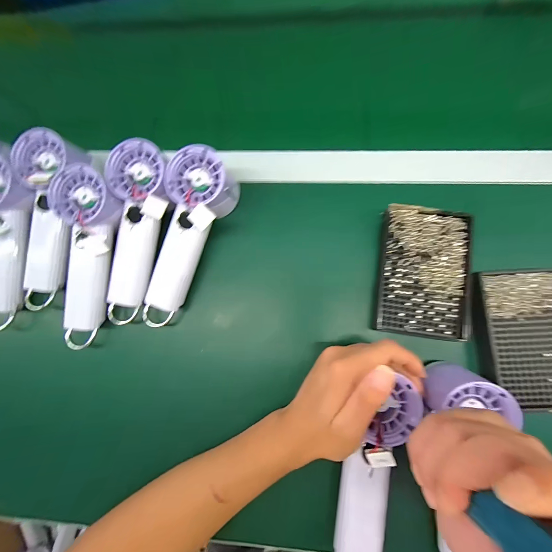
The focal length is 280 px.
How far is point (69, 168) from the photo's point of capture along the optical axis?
0.29 m

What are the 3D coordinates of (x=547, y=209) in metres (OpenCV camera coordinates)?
(0.367, -0.090, 0.377)

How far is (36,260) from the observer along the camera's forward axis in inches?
12.74

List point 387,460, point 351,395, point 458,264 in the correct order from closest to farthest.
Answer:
point 351,395 < point 387,460 < point 458,264

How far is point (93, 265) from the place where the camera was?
30.6 cm

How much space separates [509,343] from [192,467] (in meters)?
0.34

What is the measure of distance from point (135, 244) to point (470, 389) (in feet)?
1.18

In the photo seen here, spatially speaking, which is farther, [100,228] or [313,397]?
[100,228]

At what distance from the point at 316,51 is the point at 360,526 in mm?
611

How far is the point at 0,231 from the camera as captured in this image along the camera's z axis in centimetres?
31.0

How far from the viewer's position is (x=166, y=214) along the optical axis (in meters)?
0.31

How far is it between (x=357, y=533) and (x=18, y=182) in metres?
0.48

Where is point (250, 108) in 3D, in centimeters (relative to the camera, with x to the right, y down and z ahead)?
(-4.0, -26.1, 43.4)

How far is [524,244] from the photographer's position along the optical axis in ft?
1.33

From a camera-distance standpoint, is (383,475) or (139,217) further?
(139,217)

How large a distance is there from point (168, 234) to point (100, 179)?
0.290ft

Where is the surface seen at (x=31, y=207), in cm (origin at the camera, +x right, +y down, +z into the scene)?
(-27.8, -7.8, 31.7)

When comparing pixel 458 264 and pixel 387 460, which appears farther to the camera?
pixel 458 264

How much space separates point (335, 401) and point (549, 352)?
237 millimetres

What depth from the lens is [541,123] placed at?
0.71 metres

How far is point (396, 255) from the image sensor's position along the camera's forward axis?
0.31 metres

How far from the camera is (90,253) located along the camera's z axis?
30.1 cm

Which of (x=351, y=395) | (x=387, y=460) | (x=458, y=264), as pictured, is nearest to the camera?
(x=351, y=395)
